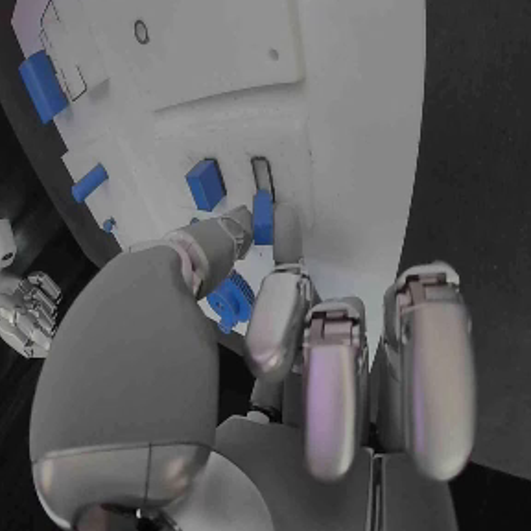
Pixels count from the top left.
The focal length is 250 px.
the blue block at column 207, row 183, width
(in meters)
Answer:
0.020 m
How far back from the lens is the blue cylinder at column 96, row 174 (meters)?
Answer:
0.216 m
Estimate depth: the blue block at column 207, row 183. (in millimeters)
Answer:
145 mm
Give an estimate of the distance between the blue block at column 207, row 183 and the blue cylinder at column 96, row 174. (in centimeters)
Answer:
14.6 cm
